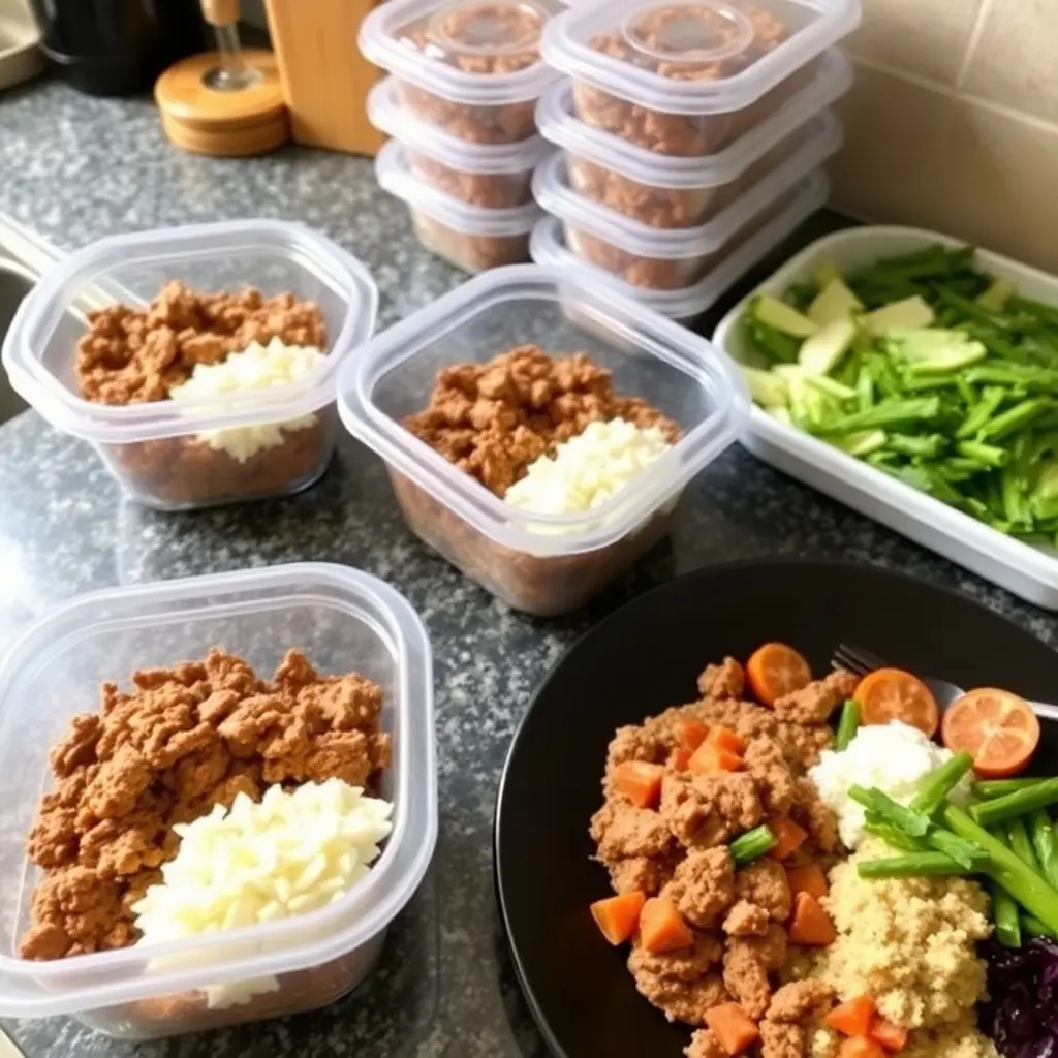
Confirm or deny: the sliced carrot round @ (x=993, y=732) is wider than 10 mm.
Yes.
